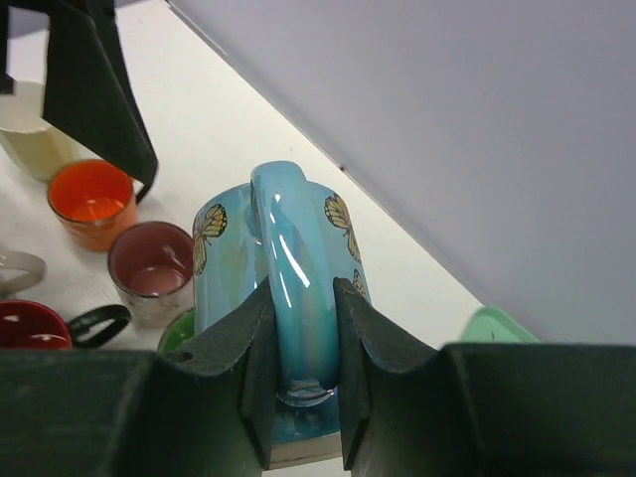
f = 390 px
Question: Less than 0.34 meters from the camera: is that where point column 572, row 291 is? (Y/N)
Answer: N

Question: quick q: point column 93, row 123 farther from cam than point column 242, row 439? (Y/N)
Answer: Y

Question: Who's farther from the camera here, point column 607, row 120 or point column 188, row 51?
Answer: Point column 188, row 51

